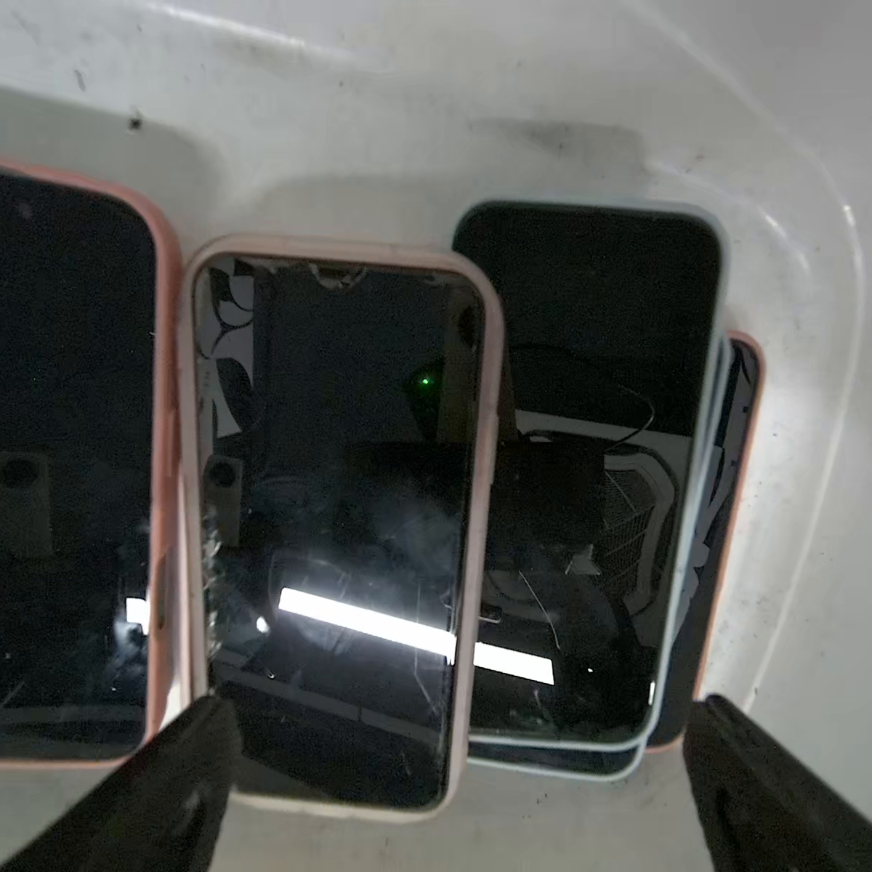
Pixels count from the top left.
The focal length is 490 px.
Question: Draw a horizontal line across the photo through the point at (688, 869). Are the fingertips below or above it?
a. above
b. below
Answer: a

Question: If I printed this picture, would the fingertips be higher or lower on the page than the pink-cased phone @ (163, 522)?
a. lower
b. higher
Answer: a

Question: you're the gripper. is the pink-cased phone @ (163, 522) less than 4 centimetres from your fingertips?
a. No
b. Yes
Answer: a

